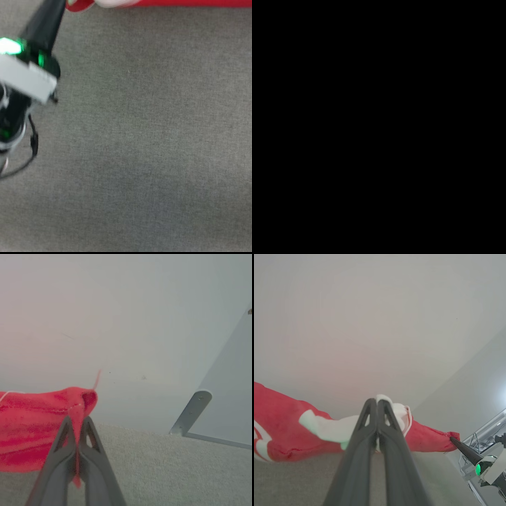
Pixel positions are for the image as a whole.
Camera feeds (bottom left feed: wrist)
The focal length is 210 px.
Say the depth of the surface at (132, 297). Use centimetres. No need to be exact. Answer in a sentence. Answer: It's roughly 31 centimetres from the lens.
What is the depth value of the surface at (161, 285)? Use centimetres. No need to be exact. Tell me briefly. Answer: Approximately 30 centimetres.
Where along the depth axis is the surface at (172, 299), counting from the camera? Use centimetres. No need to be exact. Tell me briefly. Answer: Somewhere near 32 centimetres.
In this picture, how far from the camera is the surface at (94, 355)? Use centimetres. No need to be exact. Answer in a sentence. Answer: It's 38 centimetres away.
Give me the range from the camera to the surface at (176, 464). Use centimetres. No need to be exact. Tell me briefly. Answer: About 25 centimetres.
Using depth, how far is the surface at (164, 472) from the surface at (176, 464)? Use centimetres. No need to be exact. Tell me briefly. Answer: Close to 2 centimetres.
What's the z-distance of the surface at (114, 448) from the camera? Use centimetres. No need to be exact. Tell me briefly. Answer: 24 centimetres, roughly.
